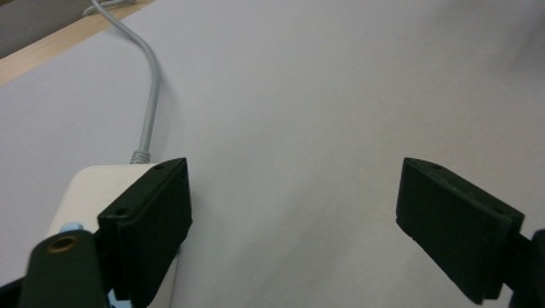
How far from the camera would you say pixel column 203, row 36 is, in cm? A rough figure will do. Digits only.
32

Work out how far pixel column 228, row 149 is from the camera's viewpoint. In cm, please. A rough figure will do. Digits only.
22

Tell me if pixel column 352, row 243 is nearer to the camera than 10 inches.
Yes

